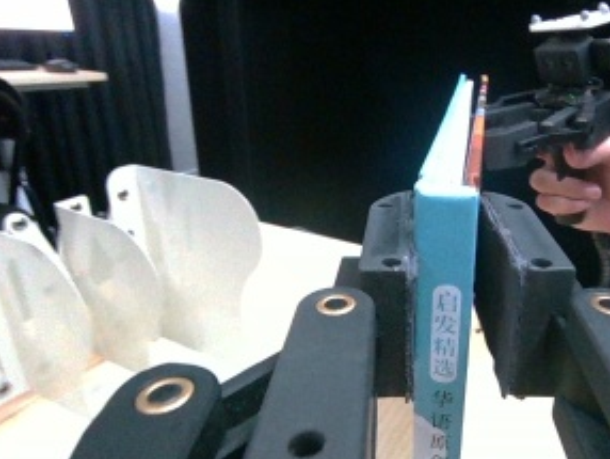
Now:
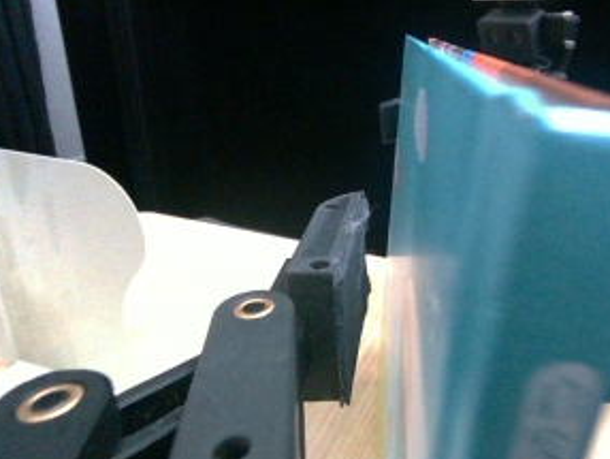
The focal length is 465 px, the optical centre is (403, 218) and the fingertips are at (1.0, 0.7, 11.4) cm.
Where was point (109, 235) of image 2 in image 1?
[232, 239]
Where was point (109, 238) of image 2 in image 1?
[232, 241]
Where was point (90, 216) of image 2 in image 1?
[218, 223]
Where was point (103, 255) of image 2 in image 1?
[226, 254]
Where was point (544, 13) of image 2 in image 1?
[594, 40]
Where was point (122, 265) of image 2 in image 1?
[241, 264]
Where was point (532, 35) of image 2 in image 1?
[581, 60]
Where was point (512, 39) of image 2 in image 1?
[565, 64]
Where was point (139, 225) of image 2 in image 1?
[259, 232]
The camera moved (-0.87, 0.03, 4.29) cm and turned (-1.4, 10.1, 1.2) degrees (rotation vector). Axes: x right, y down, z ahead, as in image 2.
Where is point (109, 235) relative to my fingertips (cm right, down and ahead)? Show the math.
In image 1: (232, 239)
Lens distortion: small, but the shift is too small to rely on once the turn is undone
Depth ~ 28.4 cm
Right of the camera ~ -18.1 cm
Down from the camera ~ 1.1 cm
From the fingertips = (right, down, depth) - fingertips = (-18.1, 1.1, 28.4) - (1.0, 0.7, 11.4) = (-19.1, 0.4, 17.0) cm
Is that point where the fingertips would close? no
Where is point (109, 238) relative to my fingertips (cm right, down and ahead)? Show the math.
In image 1: (232, 241)
Lens distortion: small, but the shift is too small to rely on once the turn is undone
Depth ~ 28.4 cm
Right of the camera = (x - centre x) * depth / focal length = (109 - 403) * 28.4 / 465 = -18.0 cm
Down from the camera = (y - centre y) * depth / focal length = (238 - 218) * 28.4 / 465 = 1.2 cm
From the fingertips = (right, down, depth) - fingertips = (-18.0, 1.2, 28.4) - (1.0, 0.7, 11.4) = (-19.0, 0.5, 17.0) cm
Is that point where the fingertips would close? no
